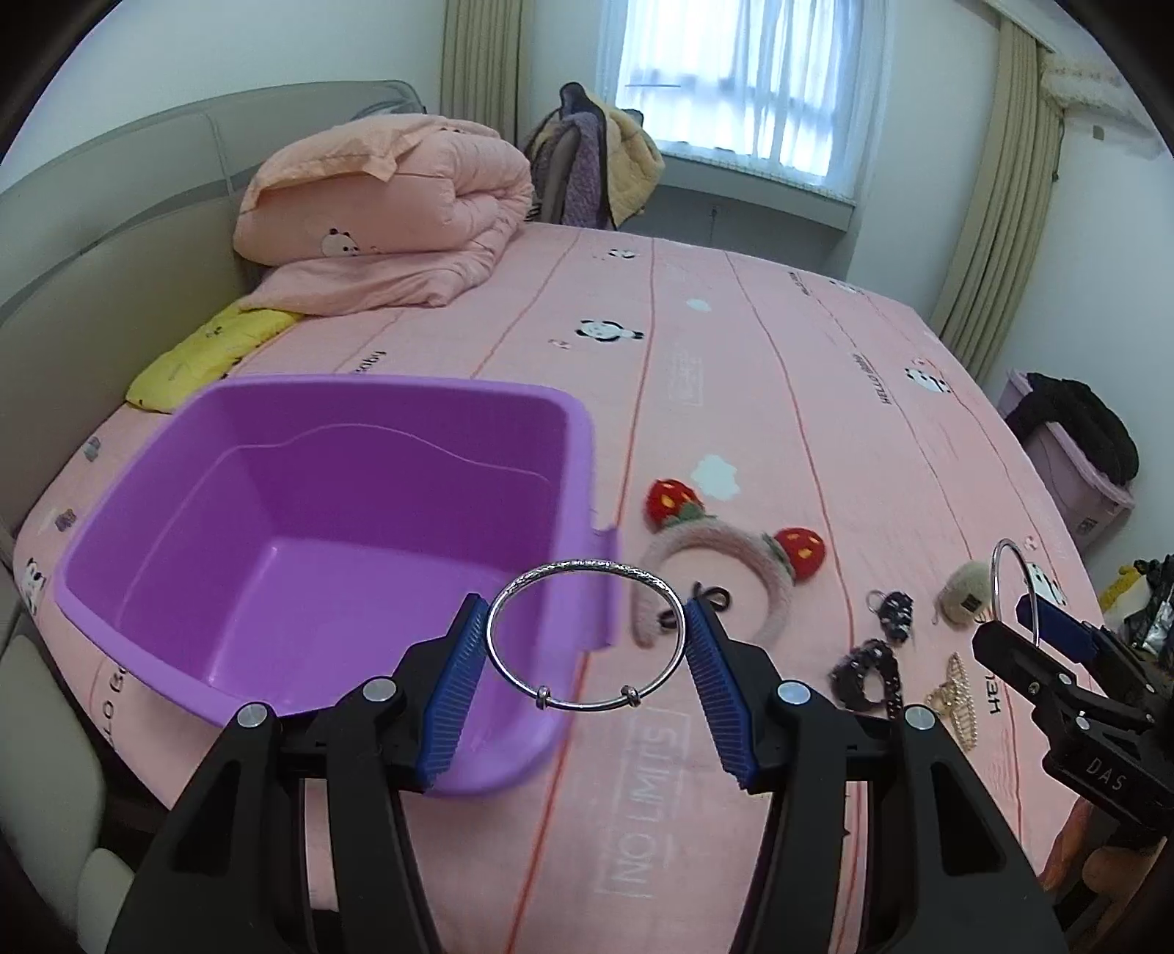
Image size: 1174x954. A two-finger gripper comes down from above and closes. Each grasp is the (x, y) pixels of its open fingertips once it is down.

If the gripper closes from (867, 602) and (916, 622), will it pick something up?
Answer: Yes

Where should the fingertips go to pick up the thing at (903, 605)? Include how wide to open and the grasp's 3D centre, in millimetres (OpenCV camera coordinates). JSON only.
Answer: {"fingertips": [[875, 616], [911, 625]], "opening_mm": 52, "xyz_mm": [318, 135, 376]}

